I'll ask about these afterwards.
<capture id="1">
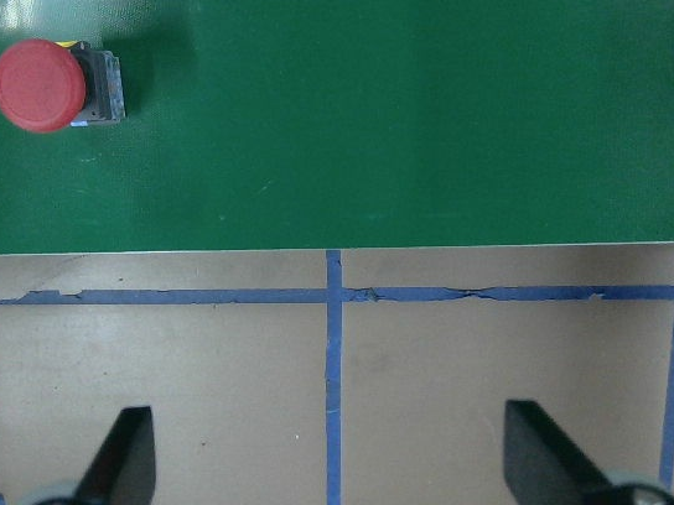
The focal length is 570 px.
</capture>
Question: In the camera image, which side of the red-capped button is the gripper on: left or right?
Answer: right

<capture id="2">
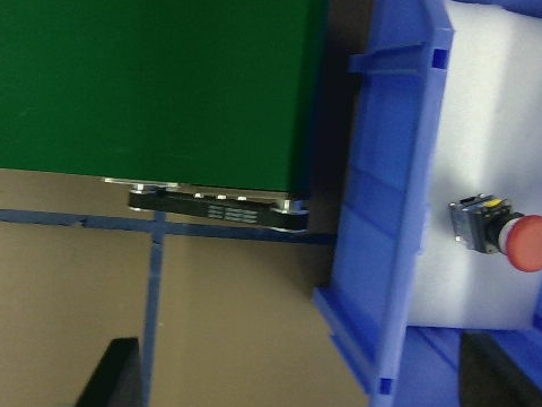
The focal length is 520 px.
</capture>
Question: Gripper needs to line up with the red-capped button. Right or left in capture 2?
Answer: right

